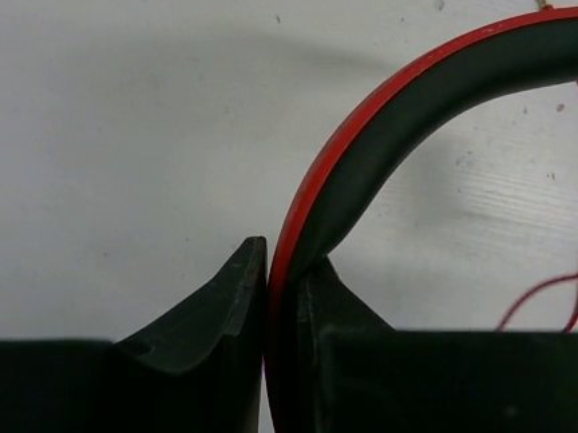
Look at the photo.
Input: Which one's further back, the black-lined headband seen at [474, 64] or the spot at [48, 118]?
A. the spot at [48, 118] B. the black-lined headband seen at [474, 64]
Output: A
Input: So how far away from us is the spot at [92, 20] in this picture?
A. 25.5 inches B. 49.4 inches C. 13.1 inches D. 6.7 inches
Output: C
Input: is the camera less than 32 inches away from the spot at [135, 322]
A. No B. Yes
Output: B
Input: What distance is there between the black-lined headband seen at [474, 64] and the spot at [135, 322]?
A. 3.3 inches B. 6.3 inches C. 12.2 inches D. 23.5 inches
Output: C
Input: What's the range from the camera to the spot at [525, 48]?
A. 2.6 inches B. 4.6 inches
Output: B
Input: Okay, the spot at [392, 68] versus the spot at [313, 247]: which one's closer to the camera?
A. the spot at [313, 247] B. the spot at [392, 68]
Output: A
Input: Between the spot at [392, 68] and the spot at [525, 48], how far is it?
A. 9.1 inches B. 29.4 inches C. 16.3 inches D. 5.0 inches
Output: A
